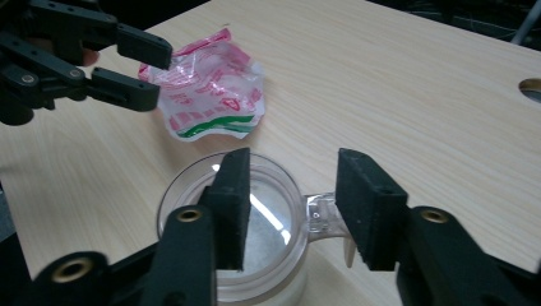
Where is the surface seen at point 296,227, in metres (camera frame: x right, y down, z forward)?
(0.014, 0.040, 0.147)

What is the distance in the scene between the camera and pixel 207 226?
2.55 inches

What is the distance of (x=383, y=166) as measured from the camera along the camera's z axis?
27.3 cm

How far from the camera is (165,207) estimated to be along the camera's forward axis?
0.165 meters

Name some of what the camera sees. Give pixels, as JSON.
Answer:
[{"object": "clear plastic jar", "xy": [274, 221]}]

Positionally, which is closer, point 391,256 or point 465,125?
point 391,256

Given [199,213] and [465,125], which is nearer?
[199,213]

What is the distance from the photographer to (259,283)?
0.131m

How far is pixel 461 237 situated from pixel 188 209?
0.064 meters

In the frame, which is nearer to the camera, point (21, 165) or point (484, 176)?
point (484, 176)

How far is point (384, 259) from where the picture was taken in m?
0.078

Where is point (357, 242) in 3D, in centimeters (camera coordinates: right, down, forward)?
(2.7, 2.8, 8.5)

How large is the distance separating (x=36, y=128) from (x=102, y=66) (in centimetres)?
13.7

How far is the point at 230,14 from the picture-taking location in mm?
514

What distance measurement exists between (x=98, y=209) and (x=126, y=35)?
0.169 metres

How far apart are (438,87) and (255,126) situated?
229 mm

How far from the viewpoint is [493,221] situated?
0.754 ft

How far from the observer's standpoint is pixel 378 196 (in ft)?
0.237
